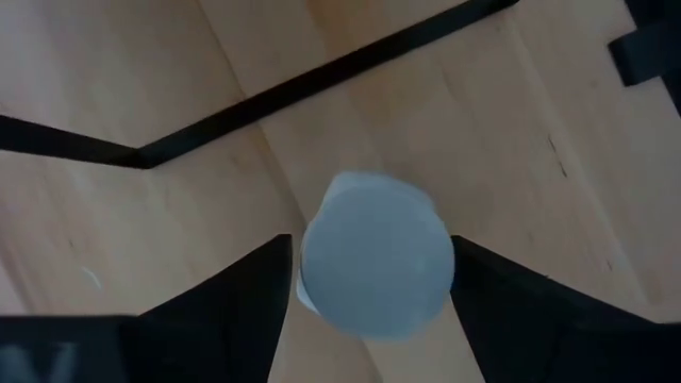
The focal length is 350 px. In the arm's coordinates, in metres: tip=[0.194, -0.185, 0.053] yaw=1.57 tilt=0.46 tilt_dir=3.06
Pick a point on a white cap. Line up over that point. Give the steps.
White cap: pixel (375, 255)
Spot straight below the gripper: (374, 254)
Offset right in the picture ≈ -0.003 m
Offset up in the picture ≈ 0.001 m
Picture right, in the arm's axes = (cos(yaw), sin(yaw)) = (cos(1.57), sin(1.57)) = (0.001, 1.000)
Picture up, in the arm's axes = (-sin(yaw), cos(yaw)) = (-1.000, 0.001)
Move = offset right × picture right + offset up × picture up = -0.003 × (0.001, 1.000) + 0.001 × (-1.000, 0.001) = (-0.001, -0.003) m
New position = tip + move = (0.194, -0.185) + (-0.001, -0.003) = (0.193, -0.188) m
Length of the move = √((-0.001)² + (-0.003)²) = 0.003 m
Lined up already (within 0.02 m)? 0.003 < 0.02, so yes
